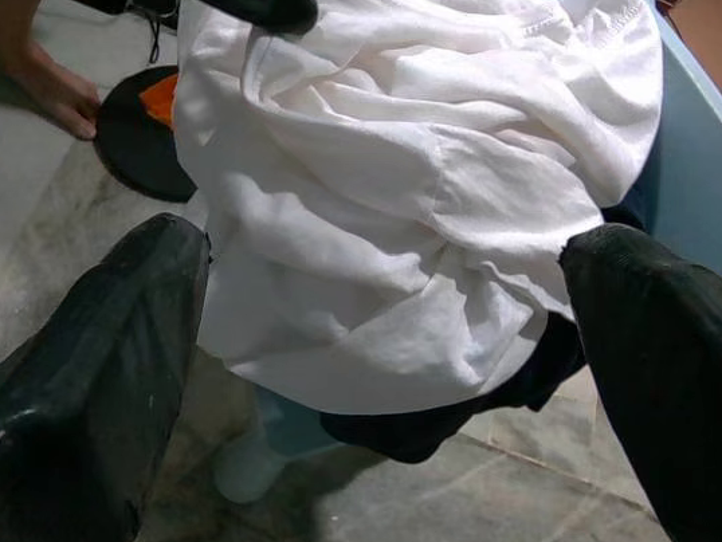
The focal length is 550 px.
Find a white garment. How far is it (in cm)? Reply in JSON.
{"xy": [397, 164], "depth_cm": 23.8}
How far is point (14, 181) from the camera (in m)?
0.902
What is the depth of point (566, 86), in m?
0.350
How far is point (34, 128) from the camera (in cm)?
95.6
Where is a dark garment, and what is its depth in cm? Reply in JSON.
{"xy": [681, 356], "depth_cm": 6.9}
